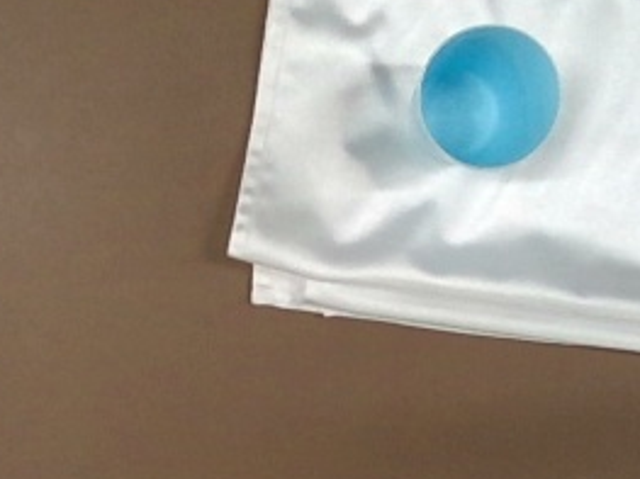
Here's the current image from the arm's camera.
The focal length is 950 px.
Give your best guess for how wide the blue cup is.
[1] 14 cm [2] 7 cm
2
